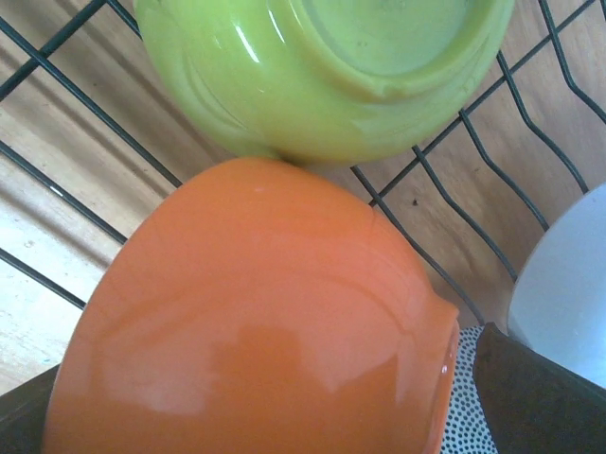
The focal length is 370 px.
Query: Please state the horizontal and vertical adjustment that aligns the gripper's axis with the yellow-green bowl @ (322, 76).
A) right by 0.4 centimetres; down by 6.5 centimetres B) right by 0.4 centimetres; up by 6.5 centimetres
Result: B
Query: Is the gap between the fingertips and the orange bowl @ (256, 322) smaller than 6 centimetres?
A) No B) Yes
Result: B
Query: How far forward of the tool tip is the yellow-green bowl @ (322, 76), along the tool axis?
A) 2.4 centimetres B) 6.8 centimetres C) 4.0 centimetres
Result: A
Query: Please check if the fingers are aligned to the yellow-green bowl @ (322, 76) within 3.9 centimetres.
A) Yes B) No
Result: B
